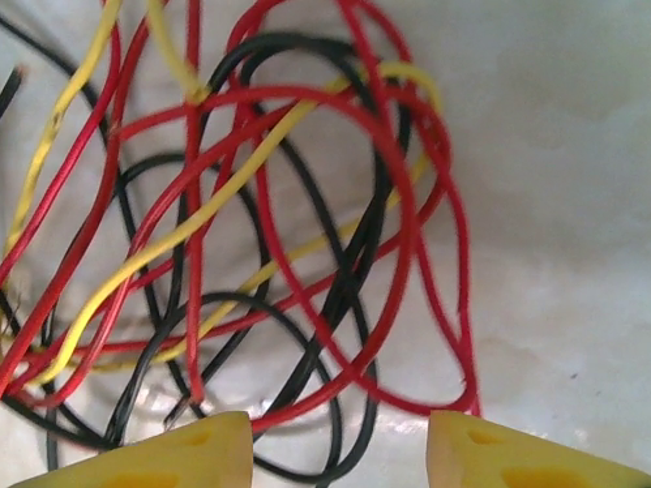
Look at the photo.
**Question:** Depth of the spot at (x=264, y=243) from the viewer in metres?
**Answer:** About 0.151 m

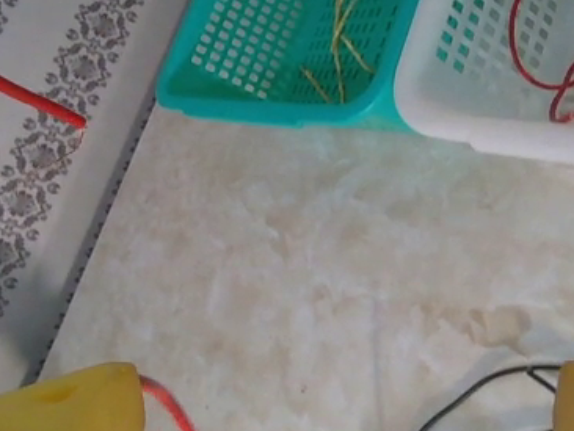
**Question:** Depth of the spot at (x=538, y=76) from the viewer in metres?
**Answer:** About 0.368 m

